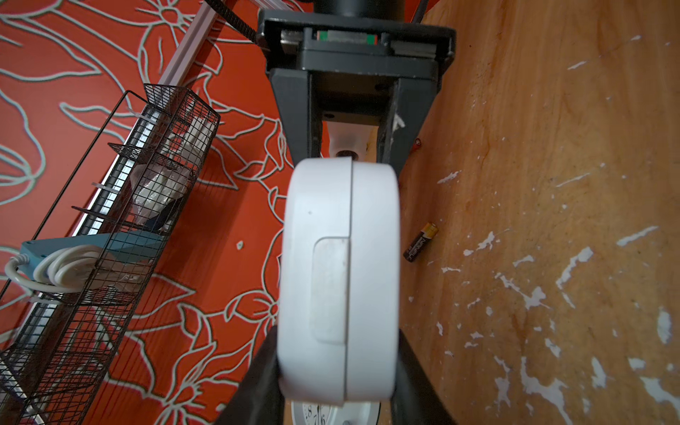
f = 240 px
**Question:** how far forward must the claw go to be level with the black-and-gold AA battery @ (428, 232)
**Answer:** I'd say 158 millimeters.

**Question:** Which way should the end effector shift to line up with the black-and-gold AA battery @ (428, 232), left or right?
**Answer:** Should be right.

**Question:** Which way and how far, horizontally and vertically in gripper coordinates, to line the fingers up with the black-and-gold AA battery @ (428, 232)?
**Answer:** It's 93 millimeters to the right and 54 millimeters down in the gripper's frame.

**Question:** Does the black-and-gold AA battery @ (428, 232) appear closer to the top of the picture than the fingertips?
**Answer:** Yes.

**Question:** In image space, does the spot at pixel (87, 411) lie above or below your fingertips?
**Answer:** In the picture, the spot at pixel (87, 411) is below the fingertips.

